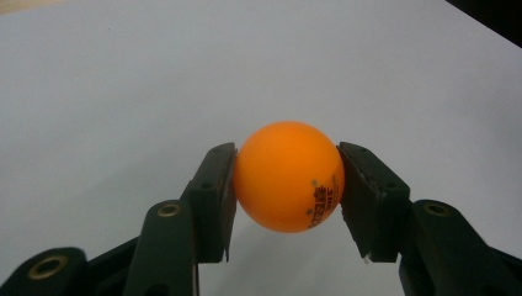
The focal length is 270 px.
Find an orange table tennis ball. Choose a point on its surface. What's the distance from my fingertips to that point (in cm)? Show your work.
Where the fingertips would meet: pixel (283, 165), depth ≈ 11.4 cm
Orange table tennis ball: pixel (288, 169), depth ≈ 7.0 cm
Forward = object depth − fingertip depth = 7.0 − 11.4 = -4.4 cm
Right of the fingertips ≈ -0.2 cm
Down from the fingertips ≈ -0.2 cm
Straight-line distance = √(forward² + right² + down²) = √((-4.4)² + (-0.2)² + (-0.2)²) = 4.4 cm
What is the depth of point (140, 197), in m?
0.162
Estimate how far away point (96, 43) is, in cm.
21.4
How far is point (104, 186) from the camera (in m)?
0.161
